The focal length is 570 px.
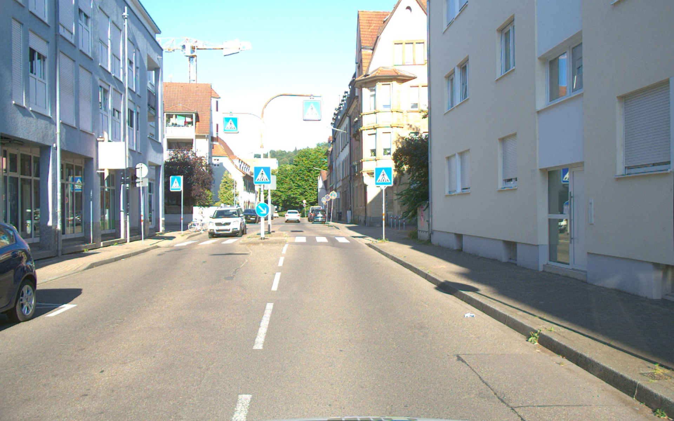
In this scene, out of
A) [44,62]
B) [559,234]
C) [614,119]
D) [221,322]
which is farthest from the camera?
[44,62]

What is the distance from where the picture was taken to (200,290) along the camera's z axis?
1055 cm

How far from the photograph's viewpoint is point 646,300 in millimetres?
8470

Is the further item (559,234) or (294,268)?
(294,268)

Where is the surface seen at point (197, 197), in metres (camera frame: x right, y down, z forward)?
(-15.16, -0.96, 59.21)

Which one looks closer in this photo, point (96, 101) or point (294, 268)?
point (294, 268)

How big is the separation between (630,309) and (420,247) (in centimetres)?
1307

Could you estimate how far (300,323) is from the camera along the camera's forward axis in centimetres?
742

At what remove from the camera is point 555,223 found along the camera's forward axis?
12.6 m

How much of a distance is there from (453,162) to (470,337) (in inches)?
527

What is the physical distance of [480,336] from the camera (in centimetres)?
688

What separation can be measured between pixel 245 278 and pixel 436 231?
10900 mm

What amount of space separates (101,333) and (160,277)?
617 centimetres

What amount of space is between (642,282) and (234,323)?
6.34 metres

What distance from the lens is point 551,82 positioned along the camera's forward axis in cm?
1257

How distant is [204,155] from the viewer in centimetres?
6428

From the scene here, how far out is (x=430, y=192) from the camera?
875 inches

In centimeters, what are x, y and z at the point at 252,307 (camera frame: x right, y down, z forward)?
(-136, 146, 861)

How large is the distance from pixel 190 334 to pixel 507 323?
4.13 m

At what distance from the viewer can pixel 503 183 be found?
14997 mm

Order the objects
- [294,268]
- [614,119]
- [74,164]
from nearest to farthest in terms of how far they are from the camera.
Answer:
[614,119]
[294,268]
[74,164]

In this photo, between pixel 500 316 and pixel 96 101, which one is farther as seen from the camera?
pixel 96 101

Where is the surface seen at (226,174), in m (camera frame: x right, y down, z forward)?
(-15.83, -4.29, 77.22)
